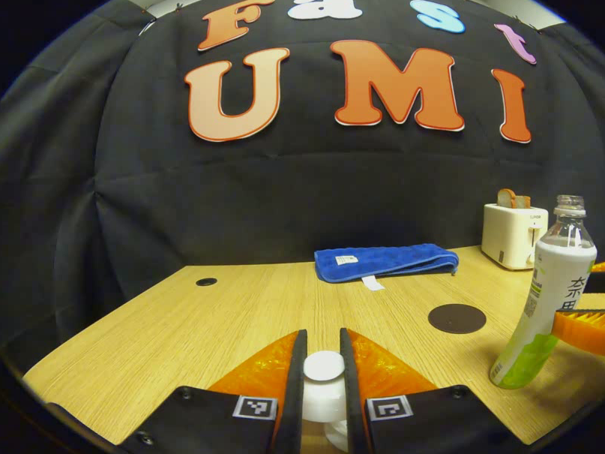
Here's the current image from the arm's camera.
Is the camera more than 0.8 m away from the folded blue towel? Don't guess: give 'can't see it' if it isn't shown. -> no
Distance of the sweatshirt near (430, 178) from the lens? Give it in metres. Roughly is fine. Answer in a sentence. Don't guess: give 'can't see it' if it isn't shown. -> can't see it
Distance from camera to the dark round coaster near (456, 319): does it exceed 0.4 m? Don't guess: give 'can't see it' if it isn't shown. -> no
Point to the wooden table, then give the depth in metres. Don't guess: give 'can't see it' if it isn't shown. -> (199, 332), 0.32 m
